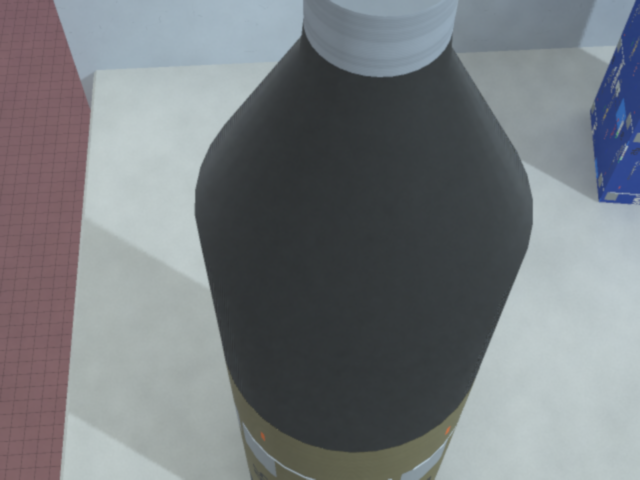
Could you check which is nearer to the camera, the point at (517, 145) or the point at (352, 458)? Answer: The point at (352, 458).
For the log: distance between the point at (619, 108) and the point at (517, 145)? Answer: 6.8 cm.
Work out how far the point at (352, 458) is from the point at (206, 37). Answer: 33.4 cm.
Which object has the greater depth, the point at (373, 33) or the point at (241, 0)? Answer: The point at (241, 0).
In this picture, how far from the camera is the point at (206, 37)? Answer: 54.2 cm.
I'd like the distance from the camera to the point at (619, 108). Answer: 48.1 cm.
Now find how far the point at (241, 0) is from the point at (72, 353). Answer: 22.2 cm.
